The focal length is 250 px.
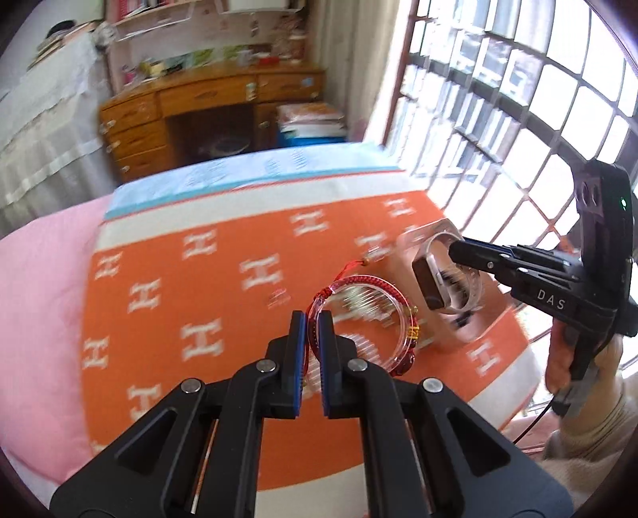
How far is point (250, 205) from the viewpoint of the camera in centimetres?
39.3

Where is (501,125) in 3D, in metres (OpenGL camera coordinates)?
(0.560, 0.382, -0.497)

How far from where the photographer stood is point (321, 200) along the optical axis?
415mm

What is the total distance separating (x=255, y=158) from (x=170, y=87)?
85.9cm

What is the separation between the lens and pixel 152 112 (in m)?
0.87

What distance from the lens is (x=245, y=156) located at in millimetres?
493

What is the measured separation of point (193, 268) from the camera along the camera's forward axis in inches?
12.08

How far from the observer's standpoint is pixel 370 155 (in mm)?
537

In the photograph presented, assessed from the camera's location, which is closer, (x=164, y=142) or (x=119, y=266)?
(x=119, y=266)

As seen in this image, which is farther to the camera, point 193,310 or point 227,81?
point 227,81

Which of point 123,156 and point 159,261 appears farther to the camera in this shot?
point 123,156

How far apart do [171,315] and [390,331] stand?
271mm

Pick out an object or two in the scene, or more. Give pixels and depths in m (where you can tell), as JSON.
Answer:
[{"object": "barred window", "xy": [518, 99]}, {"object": "wooden desk", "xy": [205, 104], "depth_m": 0.954}, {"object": "red braided cord bracelet", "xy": [371, 318]}]

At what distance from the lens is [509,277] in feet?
0.40

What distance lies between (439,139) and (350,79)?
1.426ft

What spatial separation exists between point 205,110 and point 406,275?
4.245ft

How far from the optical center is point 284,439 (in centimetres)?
19.3

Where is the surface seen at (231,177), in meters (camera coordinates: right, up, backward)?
(-0.159, 0.145, -0.439)
